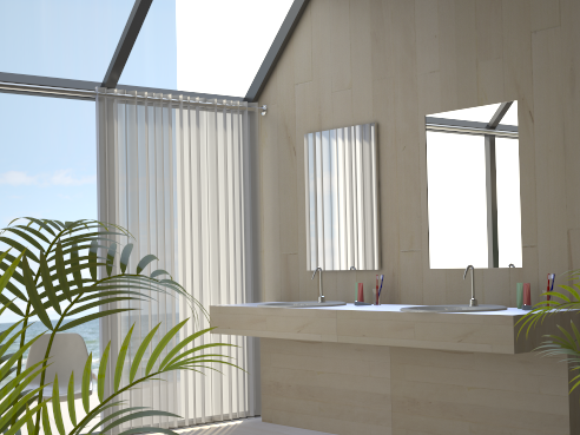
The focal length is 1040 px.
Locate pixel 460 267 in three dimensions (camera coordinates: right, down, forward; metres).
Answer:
(0.93, 0.27, 5.66)

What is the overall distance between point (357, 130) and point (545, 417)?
2.11m

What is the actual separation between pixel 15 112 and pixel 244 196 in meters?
10.2

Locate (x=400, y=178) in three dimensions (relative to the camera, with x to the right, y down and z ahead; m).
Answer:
(0.64, -0.22, 6.02)

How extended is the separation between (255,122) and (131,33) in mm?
1134

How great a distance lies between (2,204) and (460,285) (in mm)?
11719

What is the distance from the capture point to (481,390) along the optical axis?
5.36 meters

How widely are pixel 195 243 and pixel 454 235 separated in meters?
1.78

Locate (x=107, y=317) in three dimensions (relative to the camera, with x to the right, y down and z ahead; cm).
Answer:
(-108, 59, 620)

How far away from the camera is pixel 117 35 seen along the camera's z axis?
1685cm

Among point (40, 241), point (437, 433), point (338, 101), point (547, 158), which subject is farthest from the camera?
point (40, 241)

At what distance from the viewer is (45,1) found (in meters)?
16.5

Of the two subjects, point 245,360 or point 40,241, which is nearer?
point 245,360

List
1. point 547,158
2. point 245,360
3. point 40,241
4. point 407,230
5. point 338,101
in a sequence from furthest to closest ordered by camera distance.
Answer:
point 40,241
point 245,360
point 338,101
point 407,230
point 547,158

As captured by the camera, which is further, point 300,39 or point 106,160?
point 300,39

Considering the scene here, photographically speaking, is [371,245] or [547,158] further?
[371,245]

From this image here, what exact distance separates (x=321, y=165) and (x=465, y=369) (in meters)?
1.72

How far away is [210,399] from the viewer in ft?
21.8

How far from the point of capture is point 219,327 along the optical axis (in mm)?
6485

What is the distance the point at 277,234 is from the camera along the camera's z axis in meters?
6.90

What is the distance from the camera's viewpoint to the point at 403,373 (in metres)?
5.80

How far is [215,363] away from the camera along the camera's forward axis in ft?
22.0

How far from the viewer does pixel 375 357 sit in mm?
5973
